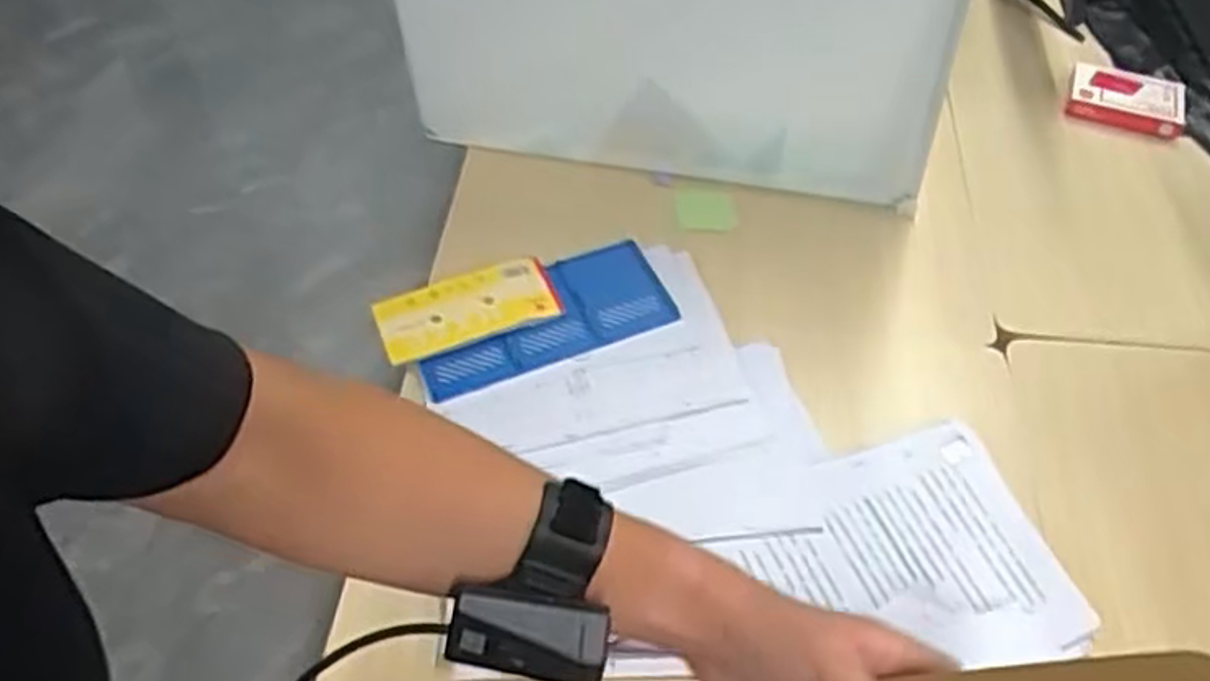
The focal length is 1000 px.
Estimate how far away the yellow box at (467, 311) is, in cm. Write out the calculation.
Opposite edges: (379, 337), (549, 283)
Actual size ~ 18.0 cm
Size in pixels = sqrt((549 - 379)**2 + (337 - 283)**2) = 178 px
Depth = focal length * actual size / size in pixels = 1000 * 18.0 / 178 = 101.1 cm
